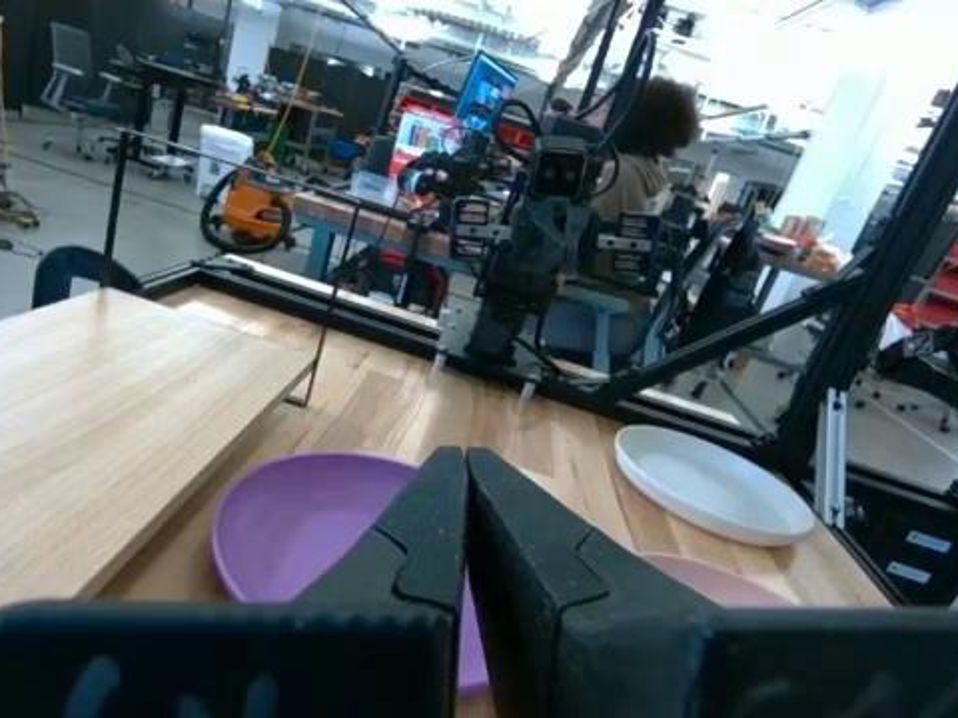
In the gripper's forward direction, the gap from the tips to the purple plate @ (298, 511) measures 25.1 centimetres.
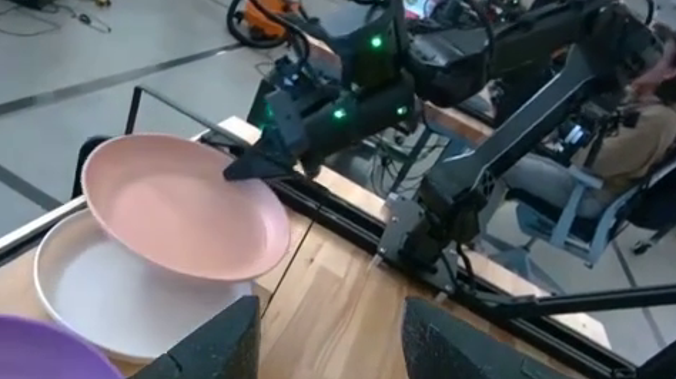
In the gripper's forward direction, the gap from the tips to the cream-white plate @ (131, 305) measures 26.2 centimetres.
